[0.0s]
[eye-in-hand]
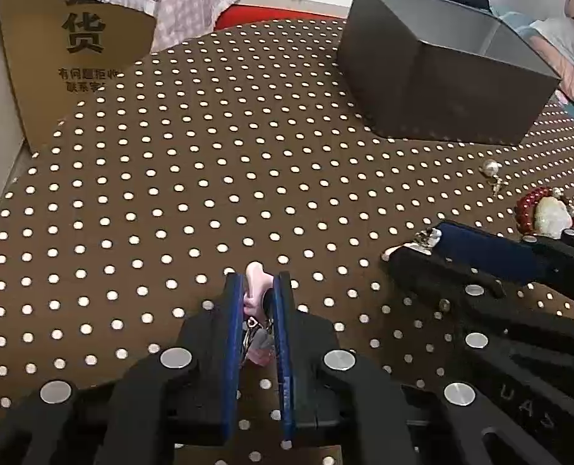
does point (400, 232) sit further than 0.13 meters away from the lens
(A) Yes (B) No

A

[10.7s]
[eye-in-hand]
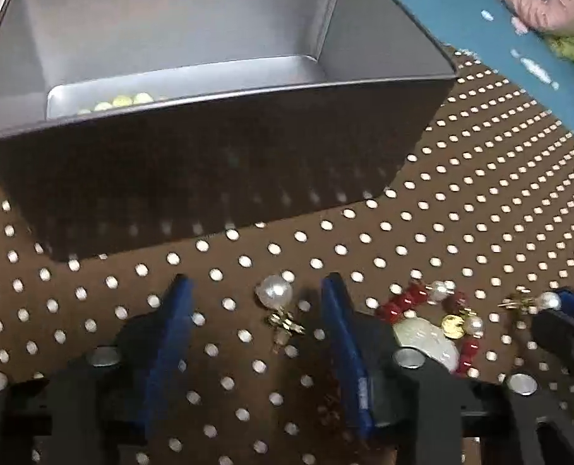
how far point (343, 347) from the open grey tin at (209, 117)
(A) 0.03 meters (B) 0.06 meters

B

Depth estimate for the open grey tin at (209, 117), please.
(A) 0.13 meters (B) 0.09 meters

B

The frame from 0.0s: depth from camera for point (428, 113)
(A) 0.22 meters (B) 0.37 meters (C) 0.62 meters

A

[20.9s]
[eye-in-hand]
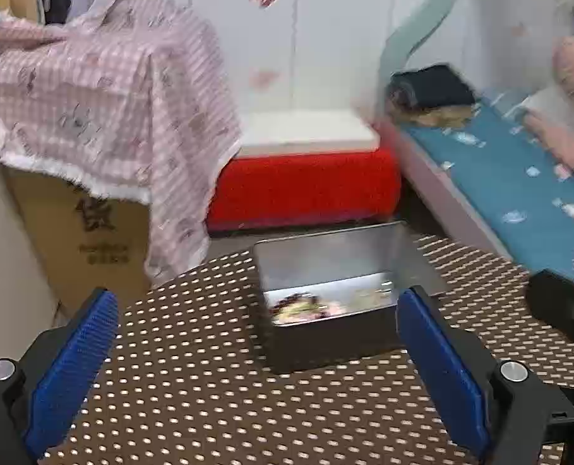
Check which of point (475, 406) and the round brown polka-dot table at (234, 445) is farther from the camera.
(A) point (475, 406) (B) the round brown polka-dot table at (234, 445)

B

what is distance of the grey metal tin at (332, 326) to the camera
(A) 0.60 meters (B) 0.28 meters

B

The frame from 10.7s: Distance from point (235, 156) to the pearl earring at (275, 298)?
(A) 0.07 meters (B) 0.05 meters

B

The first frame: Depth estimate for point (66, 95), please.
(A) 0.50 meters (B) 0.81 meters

B

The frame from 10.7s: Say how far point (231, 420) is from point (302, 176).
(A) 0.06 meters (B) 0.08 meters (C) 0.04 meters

B

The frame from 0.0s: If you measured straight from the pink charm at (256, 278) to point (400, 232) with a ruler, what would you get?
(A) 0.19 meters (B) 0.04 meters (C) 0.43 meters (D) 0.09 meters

D

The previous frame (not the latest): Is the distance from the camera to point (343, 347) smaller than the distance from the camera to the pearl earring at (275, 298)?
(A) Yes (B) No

A

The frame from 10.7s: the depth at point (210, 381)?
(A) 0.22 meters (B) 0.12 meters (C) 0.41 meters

B

